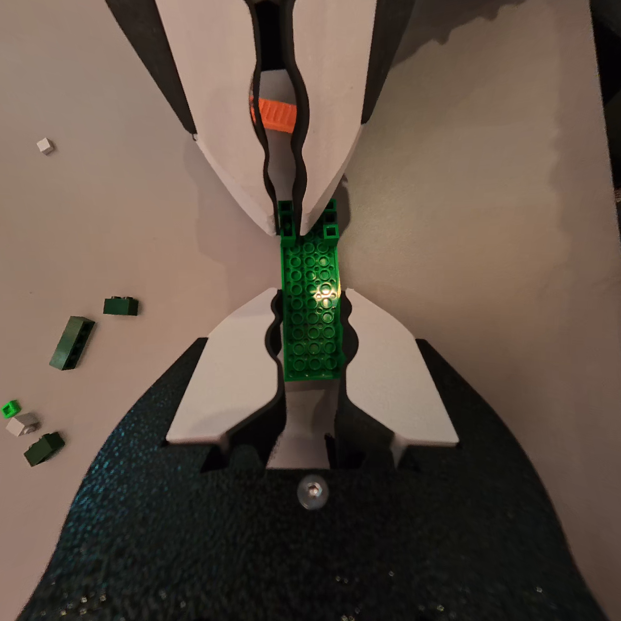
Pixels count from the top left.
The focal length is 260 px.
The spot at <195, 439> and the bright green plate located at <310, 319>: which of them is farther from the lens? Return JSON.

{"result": "bright green plate located at <310, 319>"}

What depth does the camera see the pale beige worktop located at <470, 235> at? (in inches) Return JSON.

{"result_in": 6.1}

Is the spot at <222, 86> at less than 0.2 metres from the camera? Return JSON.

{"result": true}

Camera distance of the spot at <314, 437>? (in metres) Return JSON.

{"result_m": 0.150}

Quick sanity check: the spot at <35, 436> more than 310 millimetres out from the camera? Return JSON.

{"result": false}

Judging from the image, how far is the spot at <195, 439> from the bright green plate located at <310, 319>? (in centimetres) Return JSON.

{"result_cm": 8.7}

